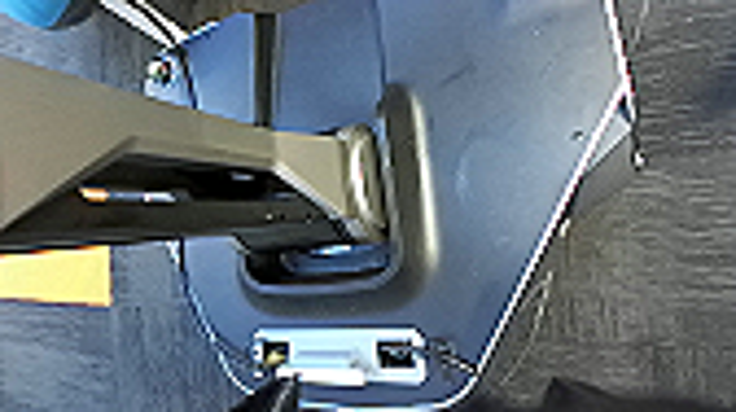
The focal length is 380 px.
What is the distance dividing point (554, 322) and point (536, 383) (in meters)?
0.107

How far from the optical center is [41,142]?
160 millimetres

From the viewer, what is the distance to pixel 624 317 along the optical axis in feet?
1.874

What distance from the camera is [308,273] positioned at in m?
0.496

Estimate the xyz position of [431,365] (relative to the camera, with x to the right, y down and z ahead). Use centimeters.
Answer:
(7.6, 16.2, 39.4)

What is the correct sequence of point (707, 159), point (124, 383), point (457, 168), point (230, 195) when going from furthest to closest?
point (124, 383), point (707, 159), point (457, 168), point (230, 195)

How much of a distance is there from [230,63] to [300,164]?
0.342 metres

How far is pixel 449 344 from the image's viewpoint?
39.1cm

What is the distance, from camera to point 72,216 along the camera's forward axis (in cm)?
17.7

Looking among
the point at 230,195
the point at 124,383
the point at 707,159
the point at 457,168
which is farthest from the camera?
the point at 124,383

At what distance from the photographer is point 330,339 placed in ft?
1.448

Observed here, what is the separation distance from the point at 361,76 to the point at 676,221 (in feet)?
1.623

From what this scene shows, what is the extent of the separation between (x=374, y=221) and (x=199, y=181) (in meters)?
0.172

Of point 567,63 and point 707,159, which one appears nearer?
point 567,63

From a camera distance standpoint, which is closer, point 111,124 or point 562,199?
point 111,124

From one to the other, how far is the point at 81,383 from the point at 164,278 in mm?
484

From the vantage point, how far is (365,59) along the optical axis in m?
0.507

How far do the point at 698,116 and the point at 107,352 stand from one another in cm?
139.8

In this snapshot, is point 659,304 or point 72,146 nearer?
point 72,146

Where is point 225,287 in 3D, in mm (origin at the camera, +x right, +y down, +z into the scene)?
(-179, 106, 519)

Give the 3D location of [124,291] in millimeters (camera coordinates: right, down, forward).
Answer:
(-629, 222, 1028)

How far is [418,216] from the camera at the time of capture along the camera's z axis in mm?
411

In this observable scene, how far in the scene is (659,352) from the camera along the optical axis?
1.815 feet
